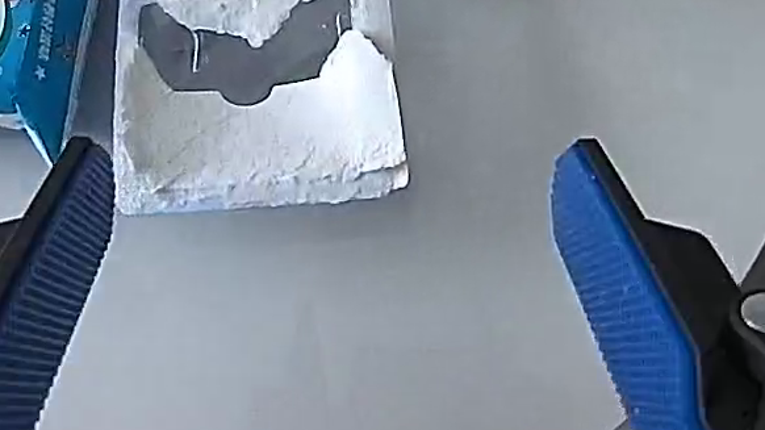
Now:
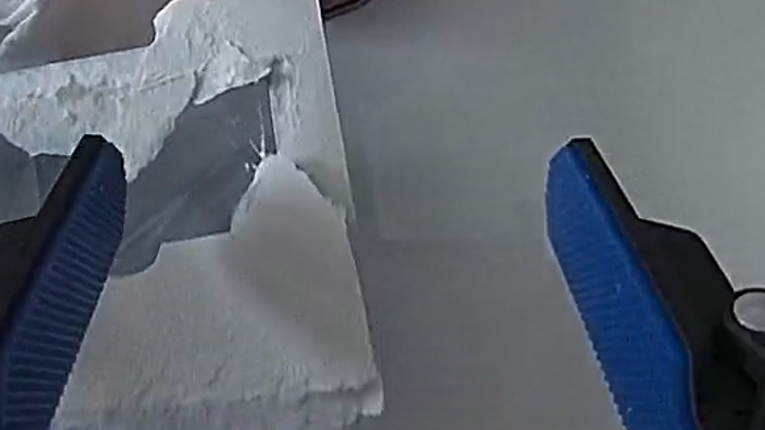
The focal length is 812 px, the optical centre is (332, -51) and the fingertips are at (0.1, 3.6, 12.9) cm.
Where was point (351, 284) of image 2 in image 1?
[393, 105]
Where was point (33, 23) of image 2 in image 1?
out of view
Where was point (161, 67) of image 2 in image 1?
out of view
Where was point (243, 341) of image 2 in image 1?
[322, 141]
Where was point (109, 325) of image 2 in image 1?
[235, 134]
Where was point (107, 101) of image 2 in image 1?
out of view
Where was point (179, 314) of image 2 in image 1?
[282, 126]
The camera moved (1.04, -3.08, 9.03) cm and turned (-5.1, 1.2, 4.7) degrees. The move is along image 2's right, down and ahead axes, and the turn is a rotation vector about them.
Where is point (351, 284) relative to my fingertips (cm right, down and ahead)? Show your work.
Same point in image 1: (393, 105)
Lens distortion: significant, but it mostly cancels in the depth
Without the rotation = (393, 105) rotated by (5.1, -1.2, -4.7) degrees = (385, 26)
Disparity in y = 26 - 284 = -258 px
Pixels from centre = 26 - (-51) = 77 px
Depth = (focal length × move down - pixels from centre × move ahead) / disparity = (812 × (-3.08) - 77 × 9.03) / (-258) = (-2500.96 - 695.31) / (-258) = -3196.27 / (-258) = 12.4 cm
Right of the camera ≈ 0.3 cm
Down from the camera ≈ 5.4 cm
Offset = (right, down, depth) - fingertips = (0.3, 5.4, 12.4) - (0.1, 3.6, 12.9) = (0.2, 1.8, -0.5) cm
Between the fingers? maybe
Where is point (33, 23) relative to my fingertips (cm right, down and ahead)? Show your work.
Same point in image 1: out of view, so can't triangulate
Depth ≈ 15.7 cm
Right of the camera ≈ -6.1 cm
Down from the camera ≈ 1.5 cm
Offset = (right, down, depth) - fingertips = (-6.1, 1.5, 15.7) - (0.1, 3.6, 12.9) = (-6.2, -2.1, 2.8) cm
Between the fingers? no
